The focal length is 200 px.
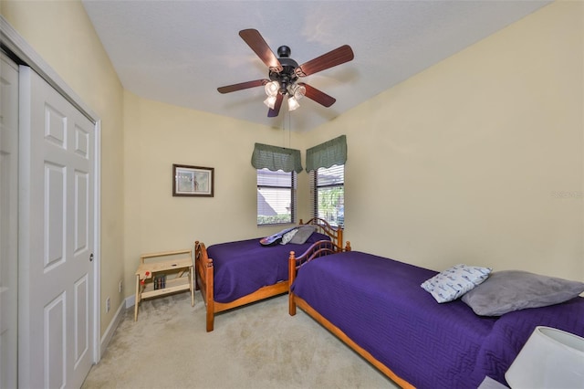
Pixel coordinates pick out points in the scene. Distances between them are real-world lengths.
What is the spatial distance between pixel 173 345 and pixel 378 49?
3.35m

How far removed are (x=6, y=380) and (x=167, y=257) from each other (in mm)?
2042

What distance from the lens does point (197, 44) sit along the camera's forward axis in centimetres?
183

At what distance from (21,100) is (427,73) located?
3.15 m

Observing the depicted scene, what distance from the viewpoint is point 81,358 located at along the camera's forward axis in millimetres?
1455

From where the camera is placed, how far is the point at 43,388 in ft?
3.54

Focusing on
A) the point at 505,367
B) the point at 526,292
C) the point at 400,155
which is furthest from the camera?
the point at 400,155

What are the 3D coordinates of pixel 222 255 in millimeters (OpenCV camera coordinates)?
(-891, 774, 2596)

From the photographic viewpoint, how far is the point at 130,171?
2701 mm

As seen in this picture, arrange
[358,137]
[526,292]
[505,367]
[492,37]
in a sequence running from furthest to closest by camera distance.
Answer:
[358,137], [492,37], [526,292], [505,367]

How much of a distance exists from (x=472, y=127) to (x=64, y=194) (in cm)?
321

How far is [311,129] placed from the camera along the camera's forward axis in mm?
3949

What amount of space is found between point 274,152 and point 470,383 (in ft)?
11.4

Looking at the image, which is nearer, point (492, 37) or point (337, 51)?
point (337, 51)

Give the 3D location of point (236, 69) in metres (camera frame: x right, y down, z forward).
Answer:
(-0.59, -1.32, 2.16)

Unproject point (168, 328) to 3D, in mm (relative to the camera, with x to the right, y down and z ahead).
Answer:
(-1295, 1400, 2131)

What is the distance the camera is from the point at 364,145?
2947 mm

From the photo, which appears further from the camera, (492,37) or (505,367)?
(492,37)

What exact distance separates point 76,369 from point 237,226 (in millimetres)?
2284

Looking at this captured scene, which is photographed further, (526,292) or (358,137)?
(358,137)

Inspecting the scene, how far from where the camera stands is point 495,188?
1738mm

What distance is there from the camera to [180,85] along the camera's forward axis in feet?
8.16

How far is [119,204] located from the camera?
2.38m
